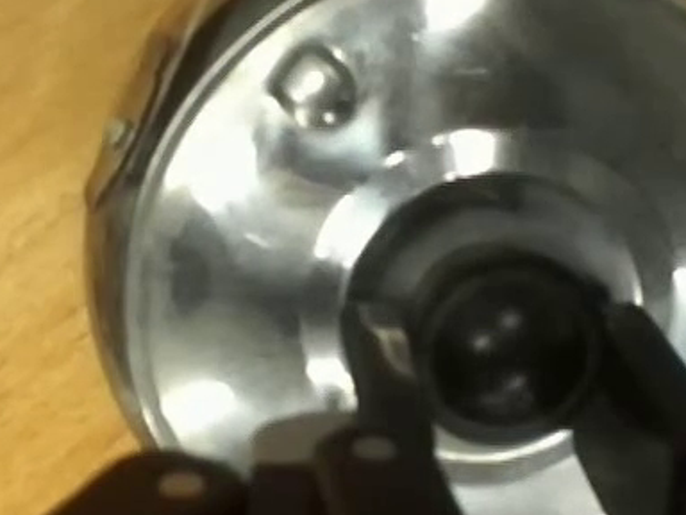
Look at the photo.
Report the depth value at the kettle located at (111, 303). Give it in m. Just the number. 0.178
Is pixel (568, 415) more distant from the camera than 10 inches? no
